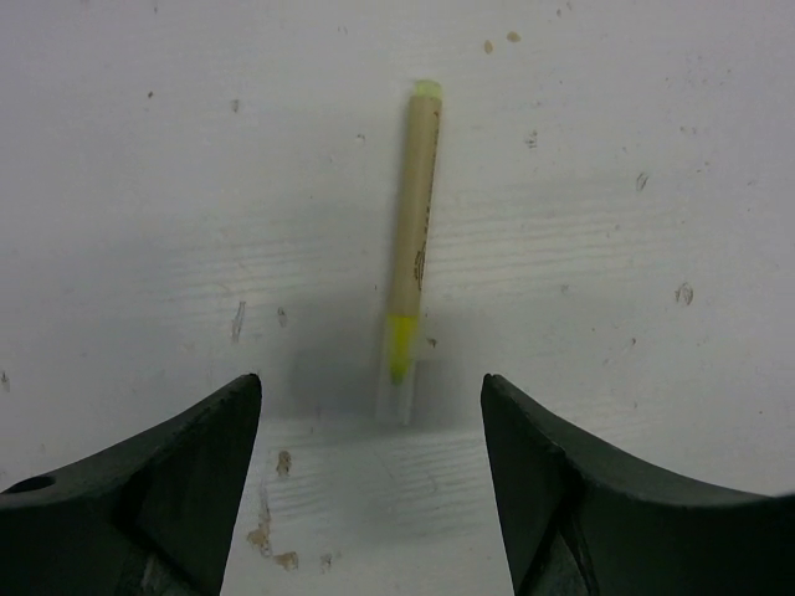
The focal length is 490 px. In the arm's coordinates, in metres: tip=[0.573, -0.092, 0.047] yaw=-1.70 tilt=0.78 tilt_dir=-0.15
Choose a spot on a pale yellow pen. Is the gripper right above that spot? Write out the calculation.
Pale yellow pen: at (395, 385)
Where the gripper would land: (379, 365)
Gap right in the picture ~ 0.006 m
Gap up in the picture ~ -0.007 m
Picture right, in the arm's axes = (cos(yaw), sin(yaw)) = (cos(-1.70), sin(-1.70)) = (-0.129, -0.992)
Picture up, in the arm's axes = (-sin(yaw), cos(yaw)) = (0.992, -0.129)
Move = gap right * picture right + gap up * picture up = 0.006 * (-0.129, -0.992) + (-0.007) * (0.992, -0.129) = (-0.008, -0.005) m
Target = tip + move = (0.573, -0.092) + (-0.008, -0.005) = (0.565, -0.097) m
Distance to move = sqrt((-0.008)**2 + (-0.005)**2) = 0.009 m
Lined up (within 0.02 m)? 0.009 < 0.02, so yes
